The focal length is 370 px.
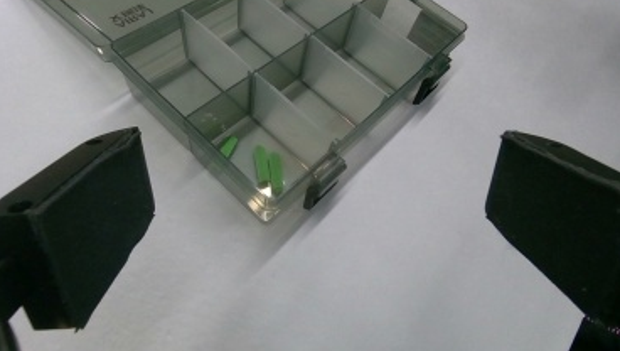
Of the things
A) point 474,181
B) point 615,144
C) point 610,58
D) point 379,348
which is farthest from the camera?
point 610,58

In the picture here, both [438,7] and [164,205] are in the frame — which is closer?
[164,205]

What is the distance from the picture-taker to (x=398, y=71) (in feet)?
0.85

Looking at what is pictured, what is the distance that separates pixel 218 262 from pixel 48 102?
0.15 metres

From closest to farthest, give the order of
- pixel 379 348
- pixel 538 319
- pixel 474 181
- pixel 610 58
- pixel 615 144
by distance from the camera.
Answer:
pixel 379 348 → pixel 538 319 → pixel 474 181 → pixel 615 144 → pixel 610 58

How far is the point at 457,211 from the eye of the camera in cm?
23.5

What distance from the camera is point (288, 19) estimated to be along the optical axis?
0.23 metres

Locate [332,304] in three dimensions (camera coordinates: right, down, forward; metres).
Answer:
(0.012, 0.068, 0.194)

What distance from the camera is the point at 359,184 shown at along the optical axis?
9.11 inches

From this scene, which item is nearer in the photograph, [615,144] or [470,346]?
[470,346]

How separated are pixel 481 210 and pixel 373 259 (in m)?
0.08

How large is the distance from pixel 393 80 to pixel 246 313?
18.6 cm

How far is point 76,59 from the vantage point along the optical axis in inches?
9.36

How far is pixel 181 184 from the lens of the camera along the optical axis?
21.0 centimetres

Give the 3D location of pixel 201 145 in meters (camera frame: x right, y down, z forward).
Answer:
(-0.055, -0.015, 0.184)

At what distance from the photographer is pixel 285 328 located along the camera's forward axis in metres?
0.18

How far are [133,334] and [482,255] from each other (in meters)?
0.20

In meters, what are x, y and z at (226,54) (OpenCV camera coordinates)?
(-0.049, -0.071, 0.214)

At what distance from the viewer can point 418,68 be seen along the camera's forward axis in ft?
0.81

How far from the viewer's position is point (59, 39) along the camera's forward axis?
24.3cm

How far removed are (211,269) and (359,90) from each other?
13.6 cm

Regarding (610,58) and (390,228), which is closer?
(390,228)
